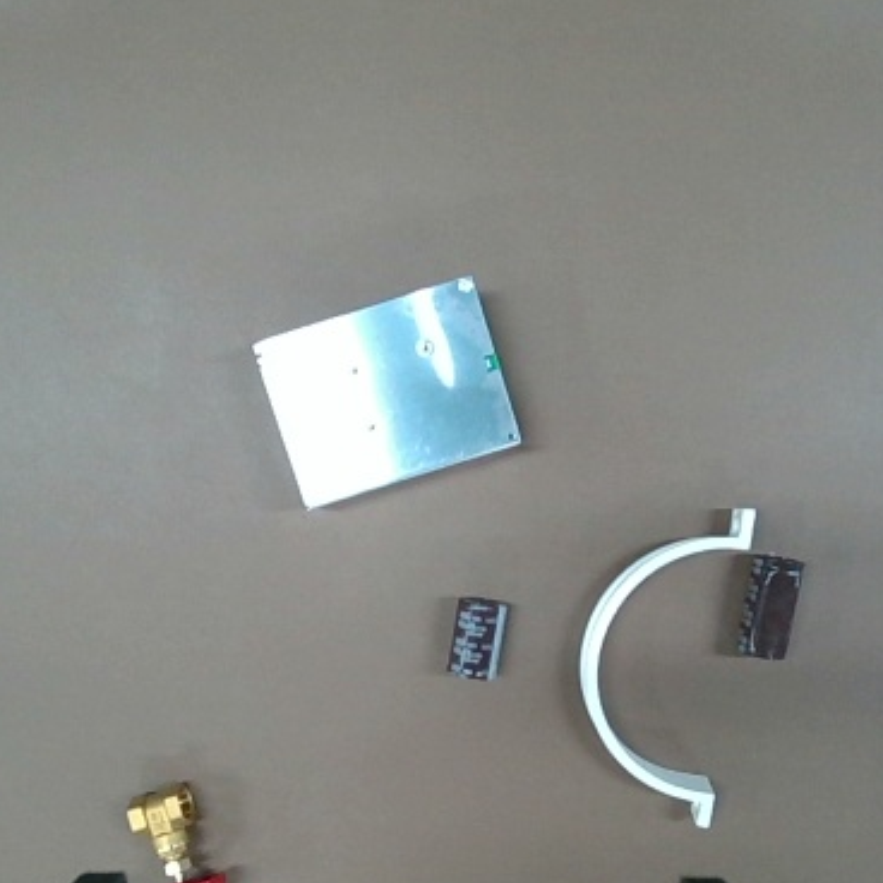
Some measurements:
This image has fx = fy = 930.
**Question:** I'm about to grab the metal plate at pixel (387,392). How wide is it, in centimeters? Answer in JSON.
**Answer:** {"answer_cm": 13.0}

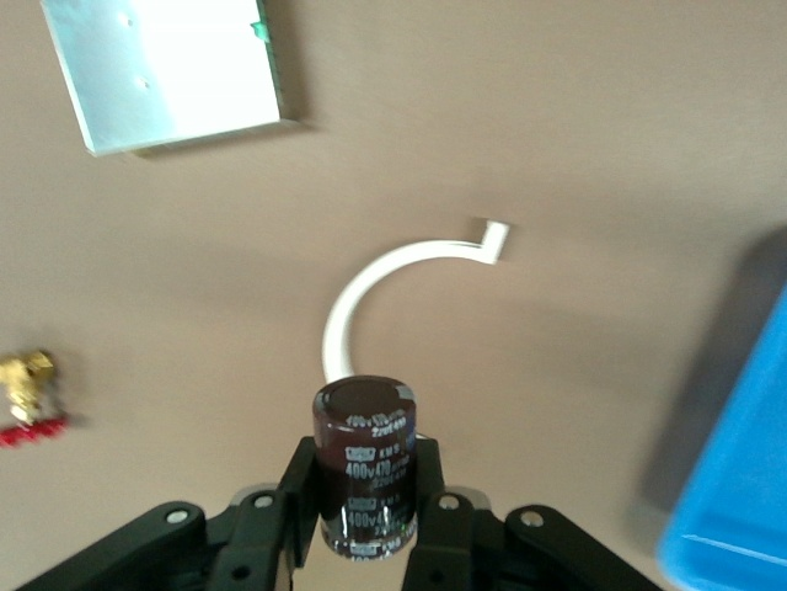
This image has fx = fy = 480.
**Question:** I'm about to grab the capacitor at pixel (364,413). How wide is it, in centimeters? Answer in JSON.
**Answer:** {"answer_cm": 2.7}

